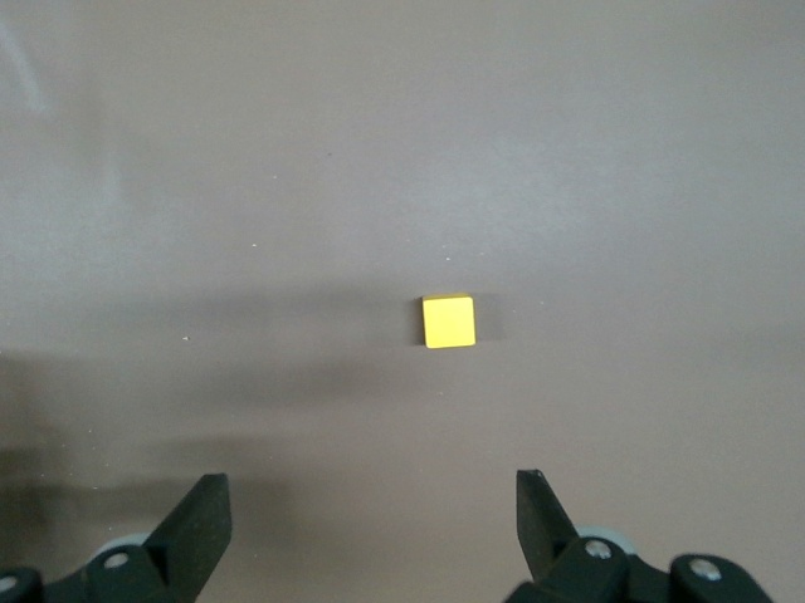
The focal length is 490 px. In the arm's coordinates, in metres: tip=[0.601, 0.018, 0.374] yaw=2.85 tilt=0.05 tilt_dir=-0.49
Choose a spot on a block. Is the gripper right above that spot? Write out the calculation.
Block: at (447, 322)
Spot straight below the gripper: (408, 320)
Error right in the image ≈ 0.042 m
Error up in the image ≈ 0.003 m
Image right, in the arm's axes = (cos(yaw), sin(yaw)) = (cos(2.85), sin(2.85)) = (-0.958, 0.287)
Image up, in the arm's axes = (-sin(yaw), cos(yaw)) = (-0.287, -0.958)
Move = error right × image right + error up × image up = 0.042 × (-0.958, 0.287) + 0.003 × (-0.287, -0.958) = (-0.041, 0.009) m
New position = tip + move = (0.601, 0.018) + (-0.041, 0.009) = (0.560, 0.027) m
Length of the move = √((-0.041)² + 0.009²) = 0.042 m
Lined up (within 0.02 m)? 0.042 ≥ 0.02, so no
